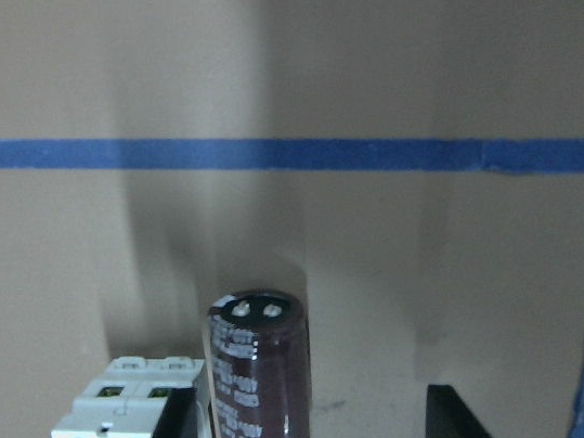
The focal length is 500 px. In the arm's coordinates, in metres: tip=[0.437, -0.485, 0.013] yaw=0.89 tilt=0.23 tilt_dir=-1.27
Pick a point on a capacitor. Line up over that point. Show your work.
Capacitor: pixel (257, 384)
Going straight down, the gripper lands at: (310, 385)
Error right in the picture ≈ -0.016 m
Error up in the picture ≈ 0.006 m
Picture right, in the arm's axes = (cos(yaw), sin(yaw)) = (cos(0.89), sin(0.89)) = (0.629, 0.777)
Picture up, in the arm's axes = (-sin(yaw), cos(yaw)) = (-0.777, 0.629)
Move = error right × picture right + error up × picture up = -0.016 × (0.629, 0.777) + 0.006 × (-0.777, 0.629) = (-0.015, -0.009) m
Goal = tip + move = (0.437, -0.485) + (-0.015, -0.009) = (0.422, -0.494) m
Distance to move = √((-0.015)² + (-0.009)²) = 0.017 m
Lined up before moving (within 0.02 m)? 0.017 < 0.02, so yes
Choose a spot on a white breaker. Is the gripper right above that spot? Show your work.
White breaker: pixel (125, 423)
Going straight down, the gripper lands at: (310, 385)
Error right in the picture ≈ -0.058 m
Error up in the picture ≈ -0.003 m
Picture right, in the arm's axes = (cos(yaw), sin(yaw)) = (cos(0.89), sin(0.89)) = (0.629, 0.777)
Picture up, in the arm's axes = (-sin(yaw), cos(yaw)) = (-0.777, 0.629)
Move = error right × picture right + error up × picture up = -0.058 × (0.629, 0.777) + (-0.003) × (-0.777, 0.629) = (-0.034, -0.047) m
Goal = tip + move = (0.437, -0.485) + (-0.034, -0.047) = (0.403, -0.532) m
Distance to move = √((-0.034)² + (-0.047)²) = 0.058 m
Lined up (within 0.02 m)? 0.058 ≥ 0.02, so no
